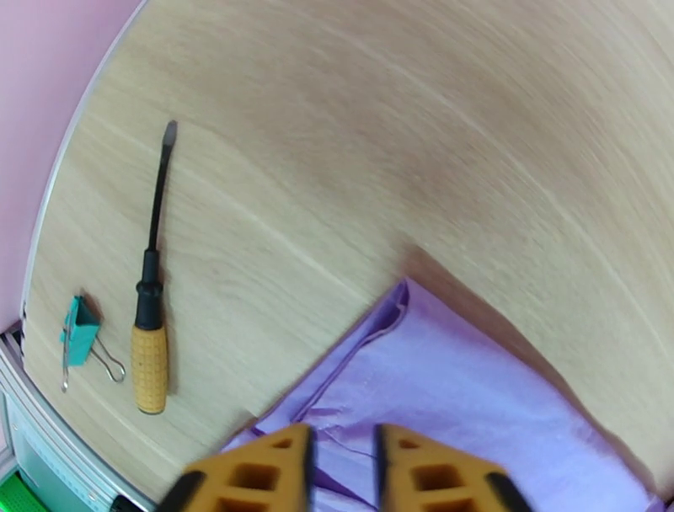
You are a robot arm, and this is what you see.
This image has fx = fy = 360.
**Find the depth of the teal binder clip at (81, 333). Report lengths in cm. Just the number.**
17.1

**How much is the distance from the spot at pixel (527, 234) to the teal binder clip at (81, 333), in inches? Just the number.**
10.2

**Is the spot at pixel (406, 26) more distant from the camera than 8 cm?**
yep

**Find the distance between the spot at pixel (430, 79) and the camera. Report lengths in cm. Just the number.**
13.8

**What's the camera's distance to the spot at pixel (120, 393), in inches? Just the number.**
7.7

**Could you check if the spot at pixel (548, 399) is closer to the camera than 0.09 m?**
nope

